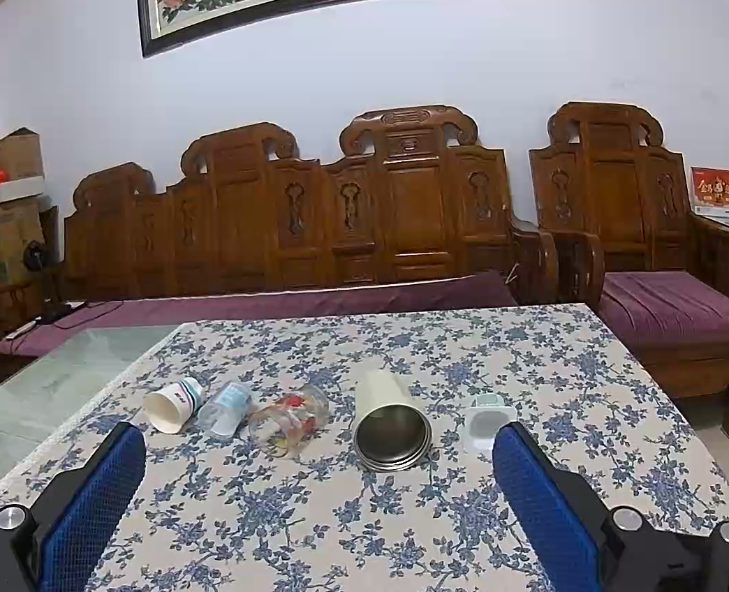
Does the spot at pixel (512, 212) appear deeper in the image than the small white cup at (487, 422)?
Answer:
Yep.
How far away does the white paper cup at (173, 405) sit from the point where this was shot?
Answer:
22.3 inches.
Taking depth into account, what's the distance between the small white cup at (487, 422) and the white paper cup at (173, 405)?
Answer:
17.3 inches.
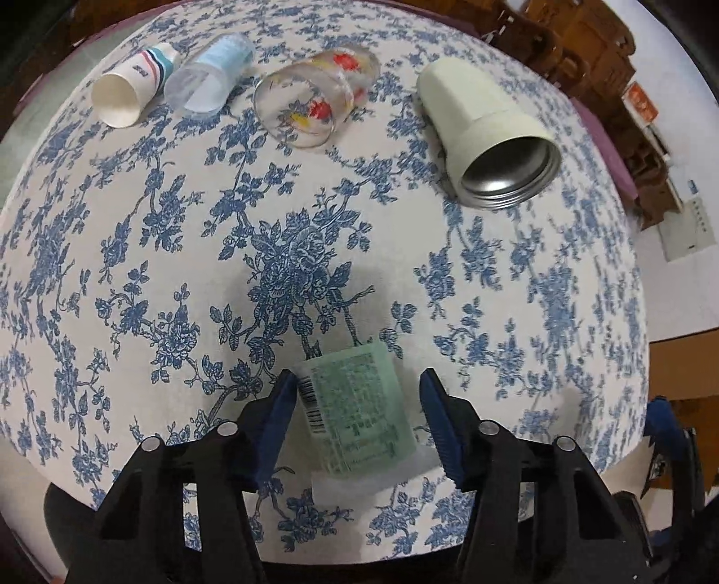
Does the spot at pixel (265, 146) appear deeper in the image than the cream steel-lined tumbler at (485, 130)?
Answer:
Yep.
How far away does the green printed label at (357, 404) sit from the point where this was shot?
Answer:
4.3 inches.
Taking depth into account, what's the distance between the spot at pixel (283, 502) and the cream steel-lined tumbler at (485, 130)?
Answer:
10.4 inches.
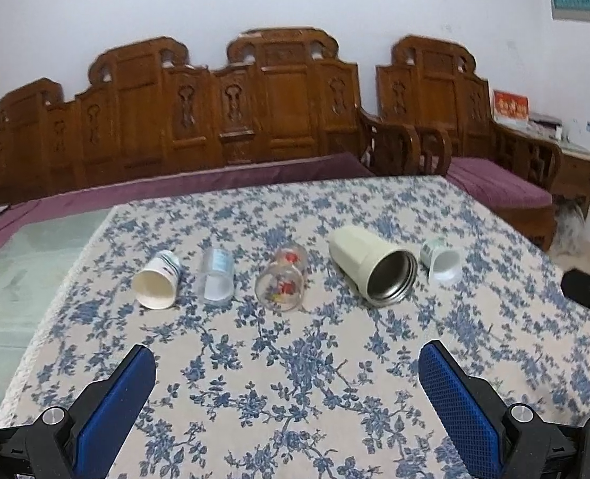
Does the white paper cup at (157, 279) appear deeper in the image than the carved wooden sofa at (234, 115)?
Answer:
Nope.
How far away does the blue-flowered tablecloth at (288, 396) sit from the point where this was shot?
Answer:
13.0 inches.
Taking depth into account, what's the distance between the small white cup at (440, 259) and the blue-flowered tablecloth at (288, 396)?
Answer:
13.3 inches.
